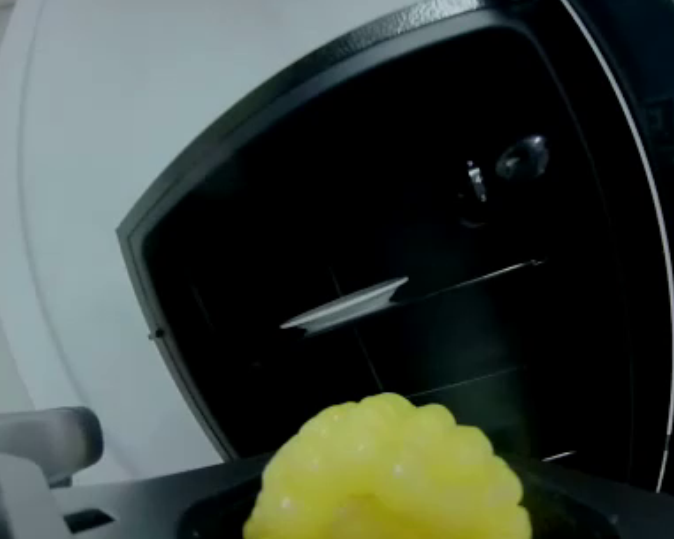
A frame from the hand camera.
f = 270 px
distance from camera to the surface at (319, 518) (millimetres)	57
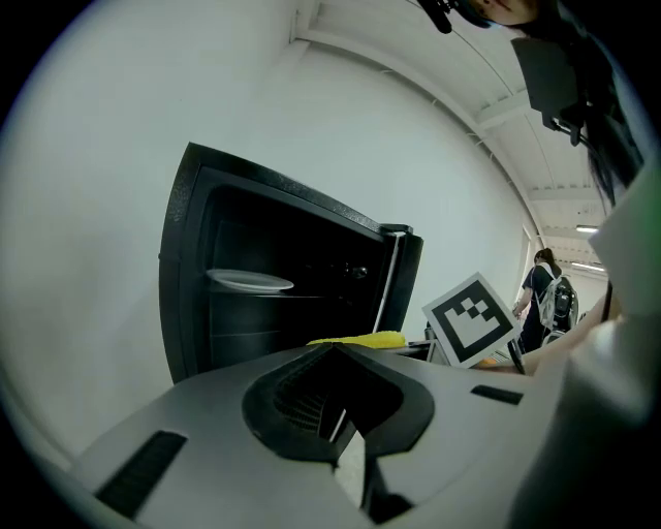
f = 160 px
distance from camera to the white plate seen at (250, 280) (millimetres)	272
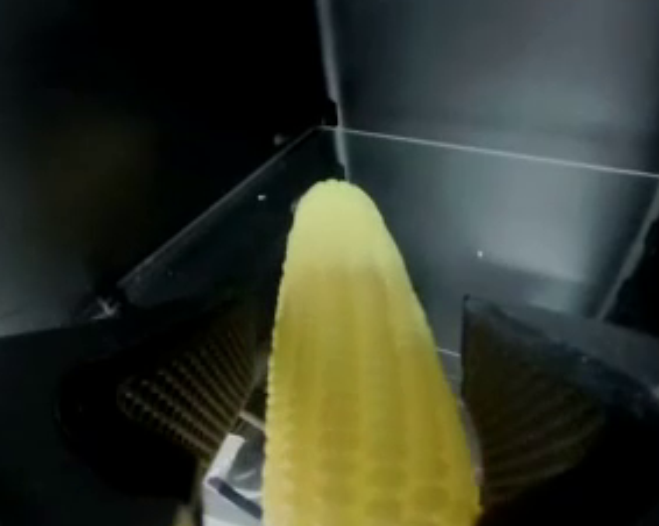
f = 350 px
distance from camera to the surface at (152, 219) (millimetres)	202
